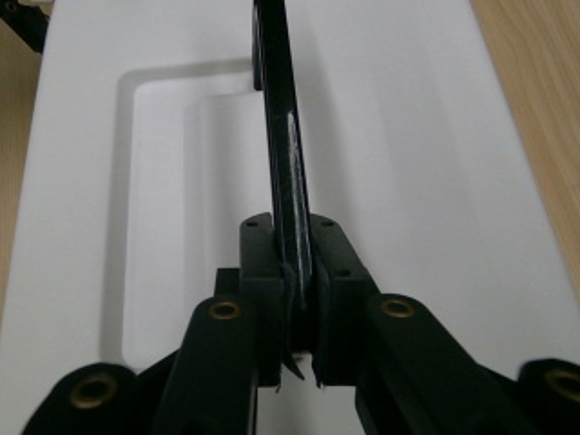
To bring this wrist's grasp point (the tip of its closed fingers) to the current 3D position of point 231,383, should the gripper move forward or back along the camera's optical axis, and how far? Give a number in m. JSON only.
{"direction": "back", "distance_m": 0.059}

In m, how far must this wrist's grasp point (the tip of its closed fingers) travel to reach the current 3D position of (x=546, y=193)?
0.27

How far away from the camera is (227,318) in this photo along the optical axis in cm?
6.8

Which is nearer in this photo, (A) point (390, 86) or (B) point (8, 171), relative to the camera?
(A) point (390, 86)

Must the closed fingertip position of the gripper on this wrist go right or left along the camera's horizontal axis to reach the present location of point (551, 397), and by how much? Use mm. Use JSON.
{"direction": "right", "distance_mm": 38}

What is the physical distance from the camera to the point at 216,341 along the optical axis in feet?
0.20

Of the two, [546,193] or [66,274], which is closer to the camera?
[66,274]

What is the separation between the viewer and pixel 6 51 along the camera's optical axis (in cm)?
31.1

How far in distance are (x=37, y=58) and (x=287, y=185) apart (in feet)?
1.09

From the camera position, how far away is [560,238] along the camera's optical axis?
29.3 centimetres

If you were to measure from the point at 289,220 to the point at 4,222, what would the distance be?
0.941 feet

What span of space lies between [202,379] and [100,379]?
15 mm

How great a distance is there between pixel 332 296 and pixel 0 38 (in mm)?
387

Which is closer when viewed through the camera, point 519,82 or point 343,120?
point 343,120

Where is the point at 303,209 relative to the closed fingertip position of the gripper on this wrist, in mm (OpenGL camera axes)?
(5, 10, 24)

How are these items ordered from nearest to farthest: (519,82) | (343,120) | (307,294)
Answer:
(307,294)
(343,120)
(519,82)

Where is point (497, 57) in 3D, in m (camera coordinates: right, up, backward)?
(0.164, 0.128, -0.329)

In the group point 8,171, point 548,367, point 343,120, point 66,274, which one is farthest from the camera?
point 8,171

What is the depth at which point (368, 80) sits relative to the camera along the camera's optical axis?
200 mm

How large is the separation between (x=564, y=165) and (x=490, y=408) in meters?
0.32

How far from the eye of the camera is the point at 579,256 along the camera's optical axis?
11.43 inches

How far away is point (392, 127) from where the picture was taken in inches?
7.56

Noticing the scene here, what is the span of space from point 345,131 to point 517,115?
0.641 feet

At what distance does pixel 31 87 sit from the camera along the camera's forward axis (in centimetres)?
30.6

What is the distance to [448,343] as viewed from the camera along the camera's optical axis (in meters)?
0.06

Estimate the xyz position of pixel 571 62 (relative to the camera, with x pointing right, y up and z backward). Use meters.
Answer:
(0.220, 0.122, -0.331)

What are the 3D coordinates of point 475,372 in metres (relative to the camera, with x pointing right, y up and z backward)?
(0.026, -0.022, -0.058)
